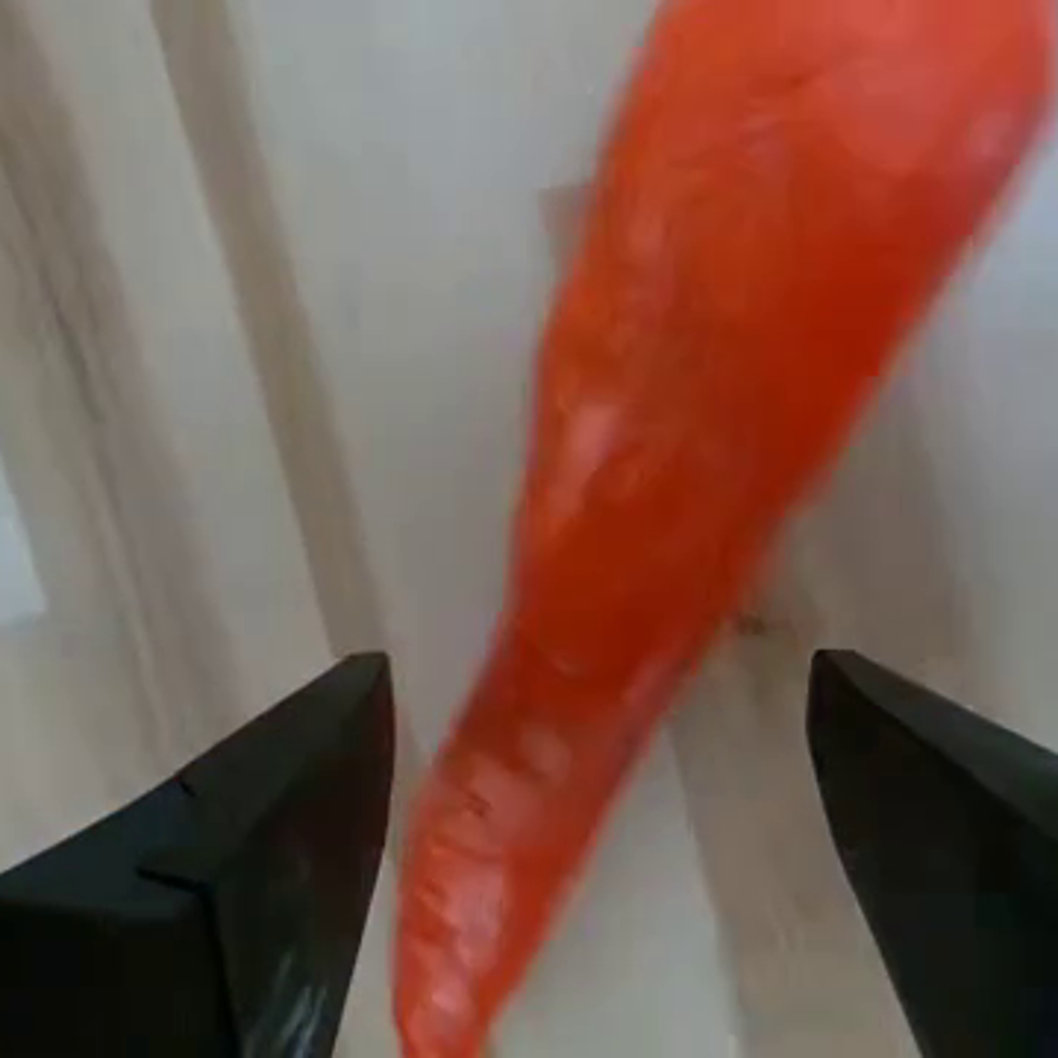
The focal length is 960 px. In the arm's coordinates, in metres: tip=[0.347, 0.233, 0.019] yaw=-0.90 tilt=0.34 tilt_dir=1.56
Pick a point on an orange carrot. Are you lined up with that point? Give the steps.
Orange carrot: at (742, 442)
Spot straight below the gripper: (606, 698)
Offset right in the image ≈ 0.014 m
Offset up in the image ≈ 0.031 m
Image right, in the arm's axes = (cos(yaw), sin(yaw)) = (cos(-0.90), sin(-0.90)) = (0.622, -0.783)
Image up, in the arm's axes = (-sin(yaw), cos(yaw)) = (0.783, 0.622)
Move = offset right · image right + offset up · image up = 0.014 · (0.622, -0.783) + 0.031 · (0.783, 0.622) = (0.033, 0.008) m
Goal = tip + move = (0.347, 0.233) + (0.033, 0.008) = (0.380, 0.241) m
Distance to move = √(0.033² + 0.008²) = 0.034 m
Lined up (within 0.02 m)? 0.034 ≥ 0.02, so no
